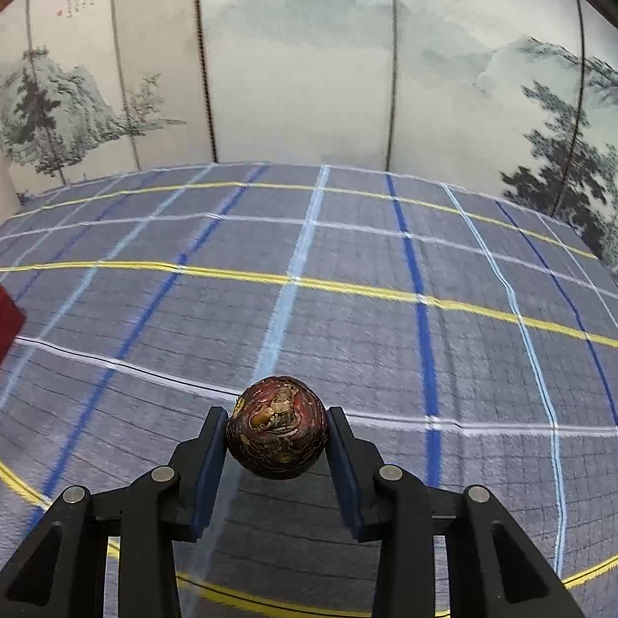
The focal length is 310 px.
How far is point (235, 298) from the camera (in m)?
0.23
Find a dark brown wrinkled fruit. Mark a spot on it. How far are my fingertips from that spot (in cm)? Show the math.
Where the fingertips would meet: at (273, 420), depth ≈ 12.9 cm
Dark brown wrinkled fruit: at (277, 431), depth ≈ 10.0 cm
Forward = object depth − fingertip depth = 10.0 − 12.9 = -2.9 cm
Right of the fingertips ≈ 0.1 cm
Down from the fingertips ≈ -0.4 cm
Straight-line distance = √(forward² + right² + down²) = √((-2.9)² + 0.1² + (-0.4)²) = 2.9 cm
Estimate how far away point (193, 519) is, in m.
0.06
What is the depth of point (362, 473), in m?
0.08
